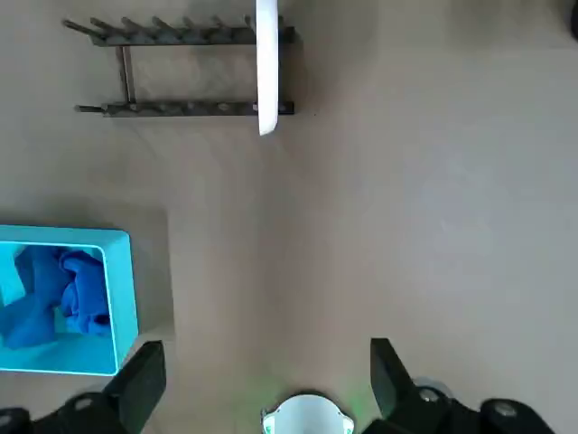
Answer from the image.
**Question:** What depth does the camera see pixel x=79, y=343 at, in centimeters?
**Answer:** about 66.9 centimeters

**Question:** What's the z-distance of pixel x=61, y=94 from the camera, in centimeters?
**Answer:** about 56.9 centimeters

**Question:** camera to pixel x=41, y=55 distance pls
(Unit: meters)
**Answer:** about 0.553 meters

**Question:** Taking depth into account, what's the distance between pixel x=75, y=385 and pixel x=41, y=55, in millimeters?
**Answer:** about 639 millimeters

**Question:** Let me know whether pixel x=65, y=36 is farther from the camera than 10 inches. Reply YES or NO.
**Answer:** YES

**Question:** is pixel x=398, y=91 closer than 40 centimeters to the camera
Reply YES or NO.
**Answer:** NO

